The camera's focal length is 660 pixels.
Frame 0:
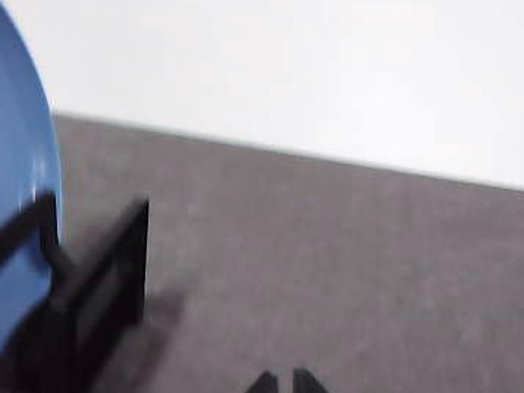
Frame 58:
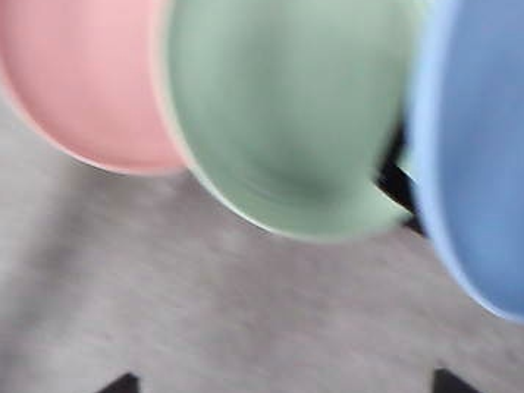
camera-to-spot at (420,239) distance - 40.2 cm.
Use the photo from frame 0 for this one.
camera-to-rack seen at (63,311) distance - 27.4 cm.
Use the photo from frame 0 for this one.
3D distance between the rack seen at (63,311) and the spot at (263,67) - 48.6 cm.
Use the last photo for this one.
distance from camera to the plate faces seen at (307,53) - 39.8 cm.
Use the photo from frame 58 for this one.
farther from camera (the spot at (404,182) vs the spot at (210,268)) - The spot at (210,268).
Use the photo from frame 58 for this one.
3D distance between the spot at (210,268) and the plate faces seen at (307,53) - 17.0 cm.
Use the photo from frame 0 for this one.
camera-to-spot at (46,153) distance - 40.9 cm.
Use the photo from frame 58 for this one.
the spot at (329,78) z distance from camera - 40.3 cm.
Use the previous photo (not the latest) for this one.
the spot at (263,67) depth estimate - 71.5 cm.
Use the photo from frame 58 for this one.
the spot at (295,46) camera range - 39.5 cm.
